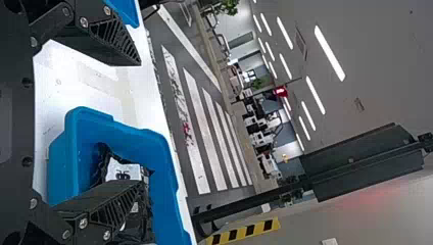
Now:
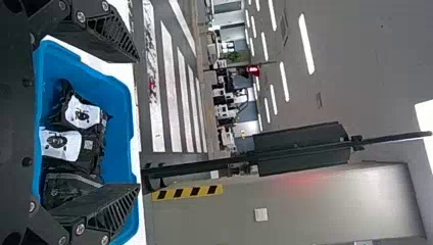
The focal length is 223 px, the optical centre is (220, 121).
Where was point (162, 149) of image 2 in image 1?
[208, 190]
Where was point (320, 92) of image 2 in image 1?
[358, 96]
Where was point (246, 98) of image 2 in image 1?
[279, 120]
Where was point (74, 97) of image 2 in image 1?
[112, 159]
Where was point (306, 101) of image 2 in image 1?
[345, 109]
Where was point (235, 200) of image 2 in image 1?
[296, 233]
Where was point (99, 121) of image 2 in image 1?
[141, 179]
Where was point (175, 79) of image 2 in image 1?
[206, 117]
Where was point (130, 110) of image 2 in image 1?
[170, 160]
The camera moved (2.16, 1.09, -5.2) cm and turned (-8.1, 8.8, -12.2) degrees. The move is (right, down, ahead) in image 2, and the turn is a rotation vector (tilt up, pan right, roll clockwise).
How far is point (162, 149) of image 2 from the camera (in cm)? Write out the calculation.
Same point in image 1: (208, 190)
Lens distortion: small
Corrected for the turn = (208, 190) rotated by (8.1, -8.8, 12.2) degrees = (163, 150)
Shift in x = 163 − 162 = 1 px, too small to triangulate
Depth by eye ≈ 303.5 cm
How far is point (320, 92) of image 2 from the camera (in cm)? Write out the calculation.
Same point in image 1: (358, 96)
Lens distortion: small
Corrected for the turn = (358, 96) rotated by (8.1, -8.8, 12.2) degrees = (322, 92)
Shift in x = 322 − 320 = 2 px, too small to triangulate
Depth by eye ≈ 428.4 cm
